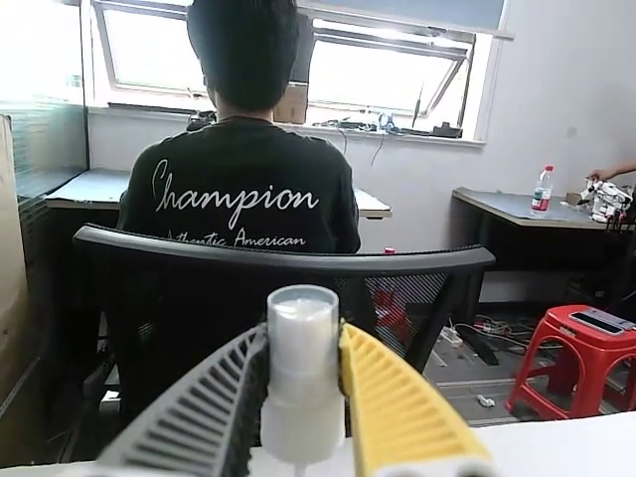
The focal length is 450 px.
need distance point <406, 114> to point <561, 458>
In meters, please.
about 1.951m

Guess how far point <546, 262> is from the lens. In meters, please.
about 2.292m

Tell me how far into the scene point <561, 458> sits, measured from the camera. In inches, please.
about 17.5in

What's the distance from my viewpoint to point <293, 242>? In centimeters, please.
about 71.8cm

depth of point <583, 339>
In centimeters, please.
about 126.2cm

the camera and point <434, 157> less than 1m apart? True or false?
false

